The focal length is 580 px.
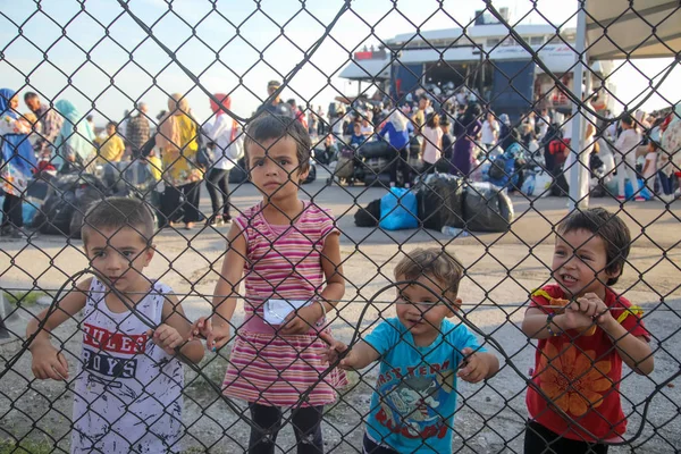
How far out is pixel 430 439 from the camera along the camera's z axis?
197 cm

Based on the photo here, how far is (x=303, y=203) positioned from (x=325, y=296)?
0.37 m

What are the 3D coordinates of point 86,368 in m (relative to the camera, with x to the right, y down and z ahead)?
(-0.90, 0.50, 2.05)

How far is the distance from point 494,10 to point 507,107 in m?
26.4

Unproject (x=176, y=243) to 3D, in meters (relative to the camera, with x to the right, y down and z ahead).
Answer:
(-2.00, 0.20, 7.08)

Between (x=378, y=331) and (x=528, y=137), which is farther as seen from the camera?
(x=528, y=137)

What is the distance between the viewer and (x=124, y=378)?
201 cm

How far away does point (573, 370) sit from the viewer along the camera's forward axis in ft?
6.54

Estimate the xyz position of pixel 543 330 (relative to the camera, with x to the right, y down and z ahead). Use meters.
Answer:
(0.65, 0.33, 1.87)

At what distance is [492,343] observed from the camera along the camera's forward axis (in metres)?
1.85

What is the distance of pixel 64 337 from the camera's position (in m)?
3.87

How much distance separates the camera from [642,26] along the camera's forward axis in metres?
5.15

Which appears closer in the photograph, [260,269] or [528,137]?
[260,269]

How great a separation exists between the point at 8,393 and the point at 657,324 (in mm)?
4164

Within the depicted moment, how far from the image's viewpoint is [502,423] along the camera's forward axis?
9.46ft

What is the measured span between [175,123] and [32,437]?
15.3ft

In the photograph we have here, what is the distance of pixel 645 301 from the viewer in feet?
15.4

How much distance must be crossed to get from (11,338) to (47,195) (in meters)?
4.21

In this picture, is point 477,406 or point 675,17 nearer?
point 477,406

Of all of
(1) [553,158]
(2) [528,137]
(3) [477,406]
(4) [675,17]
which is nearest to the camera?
(3) [477,406]

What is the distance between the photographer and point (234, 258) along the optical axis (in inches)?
81.2

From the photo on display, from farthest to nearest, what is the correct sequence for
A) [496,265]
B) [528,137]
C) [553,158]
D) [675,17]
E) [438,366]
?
[528,137]
[553,158]
[496,265]
[675,17]
[438,366]

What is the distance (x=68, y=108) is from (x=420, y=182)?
7.17 meters
